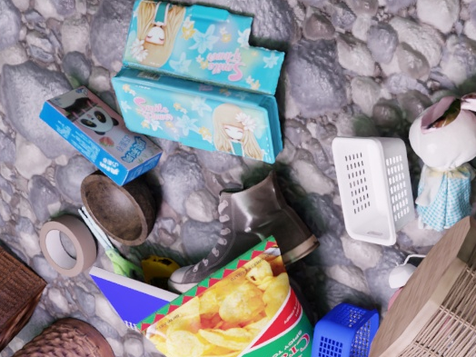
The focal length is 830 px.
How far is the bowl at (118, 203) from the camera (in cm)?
119.2
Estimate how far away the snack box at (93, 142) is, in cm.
114.7
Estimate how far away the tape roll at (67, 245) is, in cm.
130.4
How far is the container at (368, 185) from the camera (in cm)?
98.7
